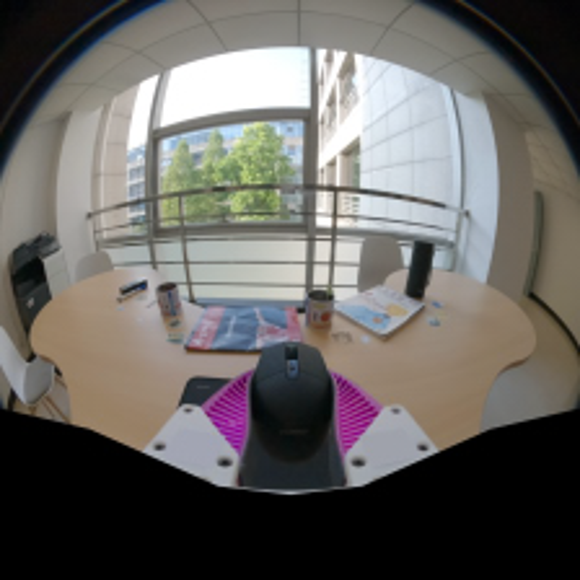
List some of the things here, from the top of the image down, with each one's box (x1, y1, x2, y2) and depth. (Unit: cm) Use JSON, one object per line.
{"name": "white chair", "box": [357, 233, 404, 293], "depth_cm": 143.7}
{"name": "black cylindrical bottle", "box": [404, 241, 435, 298], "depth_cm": 69.1}
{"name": "mug", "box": [155, 282, 181, 316], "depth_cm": 59.1}
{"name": "white book", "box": [334, 285, 425, 337], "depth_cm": 64.5}
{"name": "mug", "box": [306, 290, 334, 329], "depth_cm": 54.8}
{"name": "blue and red magazine", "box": [184, 306, 300, 352], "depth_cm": 56.2}

